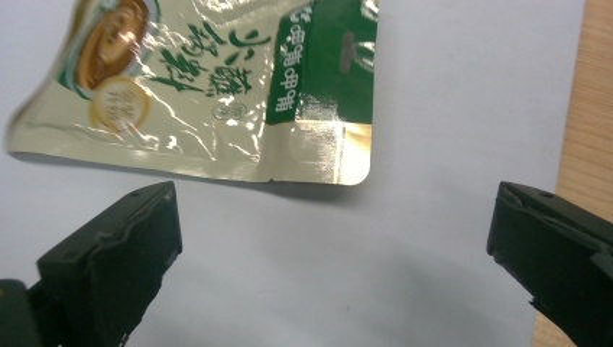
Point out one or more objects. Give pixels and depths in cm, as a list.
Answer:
- pouch (210, 87): 15.9 cm

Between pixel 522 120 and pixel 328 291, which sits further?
pixel 522 120

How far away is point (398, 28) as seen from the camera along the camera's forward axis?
0.181 m

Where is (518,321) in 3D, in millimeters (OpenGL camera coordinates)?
(81, -57, -119)

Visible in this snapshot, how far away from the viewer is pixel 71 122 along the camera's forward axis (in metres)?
0.154

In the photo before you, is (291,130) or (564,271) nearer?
(564,271)

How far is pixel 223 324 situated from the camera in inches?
4.76

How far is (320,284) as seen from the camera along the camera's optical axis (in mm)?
127

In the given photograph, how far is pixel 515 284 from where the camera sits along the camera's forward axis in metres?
0.126

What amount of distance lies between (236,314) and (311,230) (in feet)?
0.146

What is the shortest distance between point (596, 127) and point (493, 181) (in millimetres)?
68

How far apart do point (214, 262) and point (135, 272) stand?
0.066 meters

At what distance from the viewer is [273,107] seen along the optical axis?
0.148m

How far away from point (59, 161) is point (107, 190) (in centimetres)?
3.3

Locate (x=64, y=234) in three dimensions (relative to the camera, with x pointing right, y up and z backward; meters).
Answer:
(-0.107, -0.028, -0.139)

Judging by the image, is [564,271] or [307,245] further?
[307,245]

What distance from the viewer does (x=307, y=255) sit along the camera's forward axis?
0.132 metres

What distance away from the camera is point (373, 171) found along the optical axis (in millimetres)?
147
